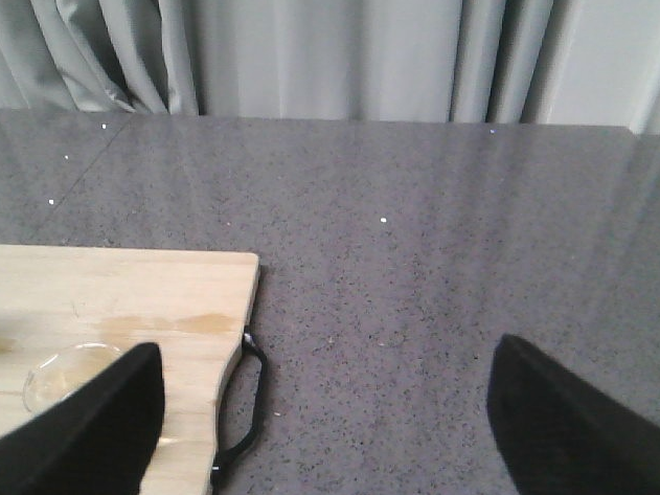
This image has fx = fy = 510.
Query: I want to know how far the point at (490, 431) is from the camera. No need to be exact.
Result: 329 millimetres
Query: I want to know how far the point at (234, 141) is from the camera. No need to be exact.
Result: 644 millimetres
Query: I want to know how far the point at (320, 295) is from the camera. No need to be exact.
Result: 425 millimetres
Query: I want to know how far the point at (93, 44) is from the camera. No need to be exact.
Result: 644 millimetres
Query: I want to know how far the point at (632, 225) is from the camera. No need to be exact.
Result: 511 millimetres
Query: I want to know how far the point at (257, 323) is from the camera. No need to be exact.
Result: 398 millimetres
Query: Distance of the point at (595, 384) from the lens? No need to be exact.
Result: 359 millimetres
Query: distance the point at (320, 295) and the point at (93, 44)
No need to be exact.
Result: 466 millimetres
